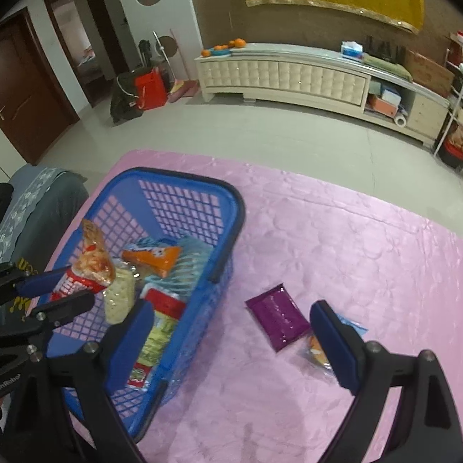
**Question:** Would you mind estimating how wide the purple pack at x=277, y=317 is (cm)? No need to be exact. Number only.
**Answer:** 5

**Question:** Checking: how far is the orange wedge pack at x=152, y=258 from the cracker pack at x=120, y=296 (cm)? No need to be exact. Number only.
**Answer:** 7

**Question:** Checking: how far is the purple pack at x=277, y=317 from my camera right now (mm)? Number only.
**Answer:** 242

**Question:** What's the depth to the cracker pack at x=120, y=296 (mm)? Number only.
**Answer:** 233

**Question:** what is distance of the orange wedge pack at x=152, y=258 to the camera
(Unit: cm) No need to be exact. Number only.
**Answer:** 22

